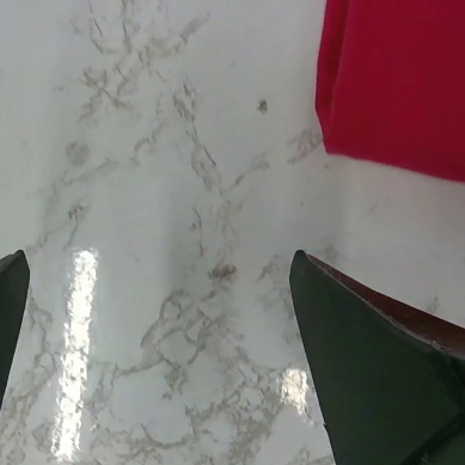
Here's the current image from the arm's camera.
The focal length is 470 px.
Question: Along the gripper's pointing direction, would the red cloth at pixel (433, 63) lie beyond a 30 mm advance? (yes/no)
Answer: Yes

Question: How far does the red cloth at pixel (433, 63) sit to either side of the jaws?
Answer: Right: 10.5 cm

